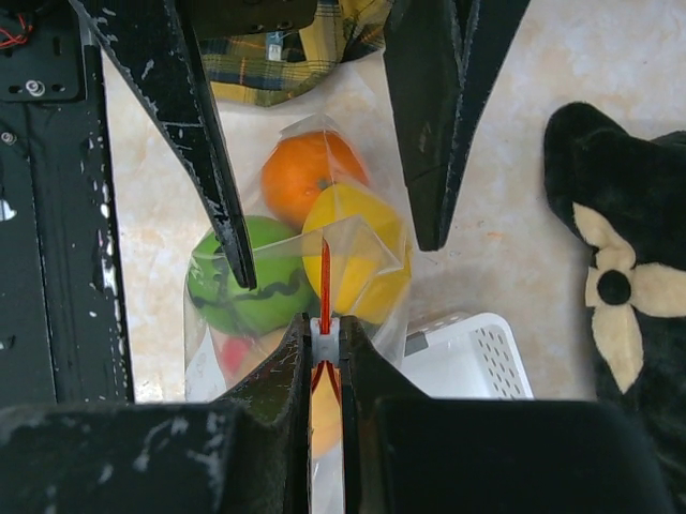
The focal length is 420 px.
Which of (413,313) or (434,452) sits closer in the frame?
(434,452)

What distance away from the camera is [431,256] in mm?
403

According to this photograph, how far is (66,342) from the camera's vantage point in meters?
0.38

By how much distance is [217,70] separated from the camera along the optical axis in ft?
1.20

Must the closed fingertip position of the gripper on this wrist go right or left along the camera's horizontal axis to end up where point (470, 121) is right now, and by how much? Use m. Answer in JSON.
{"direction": "right", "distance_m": 0.036}

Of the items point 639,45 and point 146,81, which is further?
point 639,45

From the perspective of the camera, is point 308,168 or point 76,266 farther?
point 76,266

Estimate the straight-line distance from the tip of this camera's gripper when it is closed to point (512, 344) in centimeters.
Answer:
25.0

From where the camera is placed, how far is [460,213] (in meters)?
0.40

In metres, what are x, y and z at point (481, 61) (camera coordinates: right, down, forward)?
(0.032, -0.046, 0.097)

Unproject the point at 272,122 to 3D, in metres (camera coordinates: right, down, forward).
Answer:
(-0.064, -0.127, 0.385)

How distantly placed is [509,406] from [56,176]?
17.32 inches

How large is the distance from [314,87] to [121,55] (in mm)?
330

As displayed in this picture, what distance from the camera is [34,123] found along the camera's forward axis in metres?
0.37

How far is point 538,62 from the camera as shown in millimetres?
400

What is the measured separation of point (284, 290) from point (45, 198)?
10.64 inches

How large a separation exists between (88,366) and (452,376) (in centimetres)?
34.3

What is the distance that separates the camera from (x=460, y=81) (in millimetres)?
99

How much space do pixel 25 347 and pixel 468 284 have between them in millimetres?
413

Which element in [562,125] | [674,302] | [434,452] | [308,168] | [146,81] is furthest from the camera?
[562,125]

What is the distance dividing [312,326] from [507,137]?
0.35 meters

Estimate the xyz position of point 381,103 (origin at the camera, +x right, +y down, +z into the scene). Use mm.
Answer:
(36, -147, 392)

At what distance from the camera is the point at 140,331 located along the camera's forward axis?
1.268 feet

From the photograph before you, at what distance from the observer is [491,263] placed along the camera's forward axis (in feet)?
1.34

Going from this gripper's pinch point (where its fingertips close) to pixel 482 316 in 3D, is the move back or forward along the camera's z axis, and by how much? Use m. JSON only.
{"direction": "forward", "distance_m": 0.176}

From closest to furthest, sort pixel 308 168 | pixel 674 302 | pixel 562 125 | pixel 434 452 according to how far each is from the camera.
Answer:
1. pixel 434 452
2. pixel 308 168
3. pixel 674 302
4. pixel 562 125

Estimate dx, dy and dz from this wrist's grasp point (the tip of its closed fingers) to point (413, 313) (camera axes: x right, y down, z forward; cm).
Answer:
(7.1, 3.1, 25.5)
